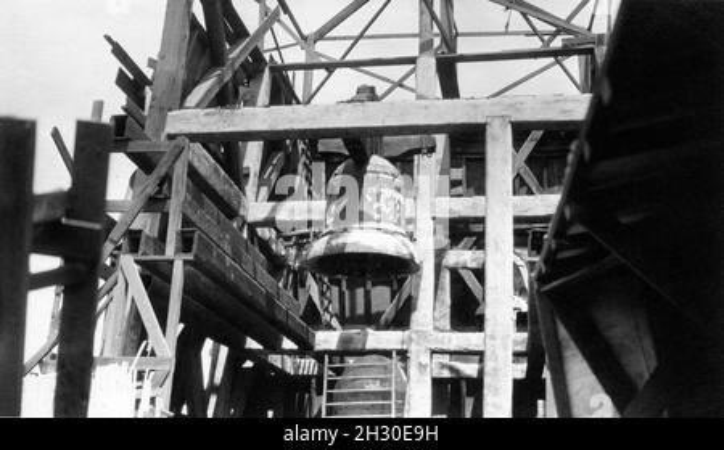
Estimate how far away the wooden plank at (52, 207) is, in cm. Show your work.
Edge pixels: (32, 207), (67, 207)
Real size ≈ 11.4 cm
Apparent size = 67 − 32 = 35 px
Focal length ≈ 890 px
Distance from the camera = focal length × real size ÷ apparent size = 890 × 11.4 ÷ 35 = 289.9 cm
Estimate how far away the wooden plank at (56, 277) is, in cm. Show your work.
Edge pixels: (28, 281), (85, 272)
Real size ≈ 20.0 cm
Apparent size = √((85 − 28)² + (281 − 272)²) = 58 px
Distance from the camera = focal length × real size ÷ apparent size = 890 × 20.0 ÷ 58 = 306.9 cm
